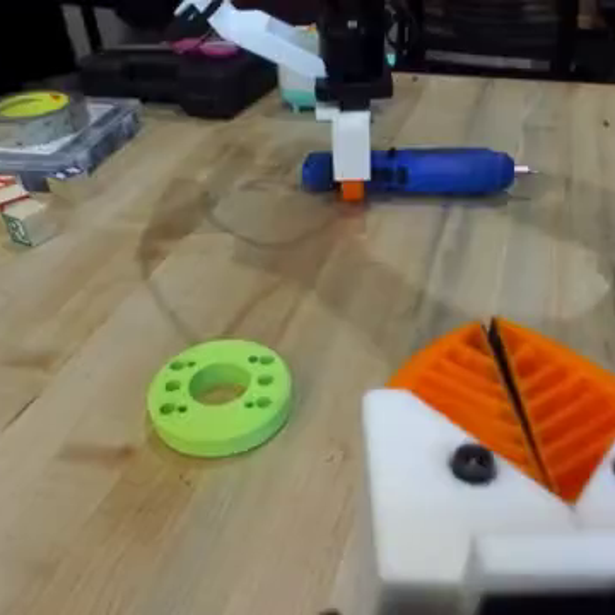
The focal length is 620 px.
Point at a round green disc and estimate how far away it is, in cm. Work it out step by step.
Position in the image: (219, 390)
Endpoints: (148, 408), (290, 388)
Span in pixels = sqrt((290 - 148)^2 + (408 - 388)^2) = 143 px
Actual span ≈ 8.5 cm
Distance from the camera = focal length * actual span / span in pixels = 620 * 8.5 / 143 = 36.9 cm
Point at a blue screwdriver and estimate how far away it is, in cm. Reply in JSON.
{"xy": [443, 171], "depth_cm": 58.2}
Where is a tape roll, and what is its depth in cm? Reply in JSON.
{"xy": [29, 118], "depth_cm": 64.9}
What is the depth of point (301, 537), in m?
0.321
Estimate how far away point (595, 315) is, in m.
0.458
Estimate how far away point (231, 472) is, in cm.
35.5
